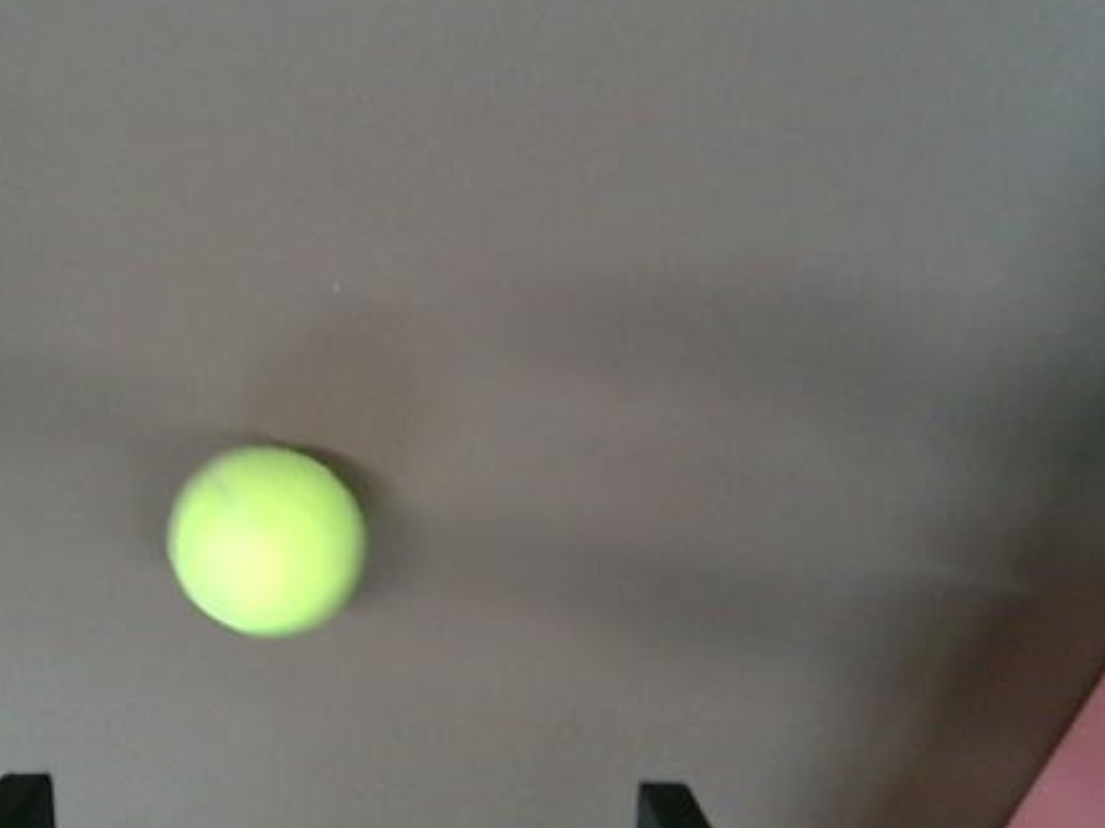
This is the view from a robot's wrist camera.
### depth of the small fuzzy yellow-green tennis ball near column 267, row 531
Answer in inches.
12.8 in

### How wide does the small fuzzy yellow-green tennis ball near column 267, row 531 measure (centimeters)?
6.7 cm

